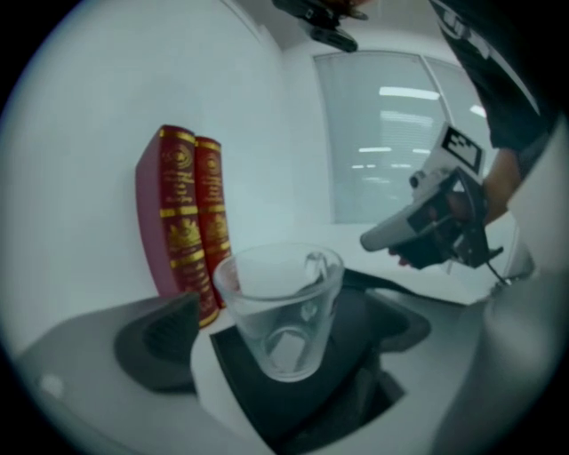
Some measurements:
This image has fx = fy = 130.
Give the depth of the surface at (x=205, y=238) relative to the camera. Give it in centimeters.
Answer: It's 16.9 centimeters away.
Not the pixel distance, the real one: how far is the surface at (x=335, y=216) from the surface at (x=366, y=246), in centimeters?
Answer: My estimate is 83.8 centimeters.
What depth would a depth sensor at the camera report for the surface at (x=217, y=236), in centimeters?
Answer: Roughly 18.6 centimeters.
